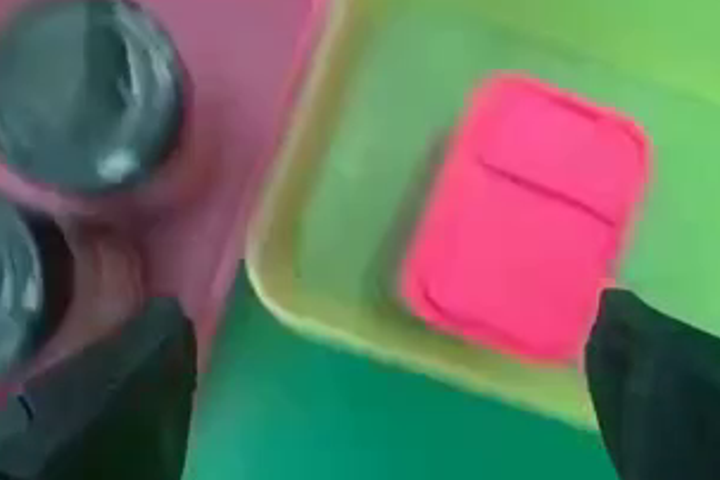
the magenta-pink box @ (x=523, y=217), width
Roughly is fine.
Approximately 5 cm

Let me know the depth of the magenta-pink box @ (x=523, y=217). Roughly is fine.
Approximately 19 cm

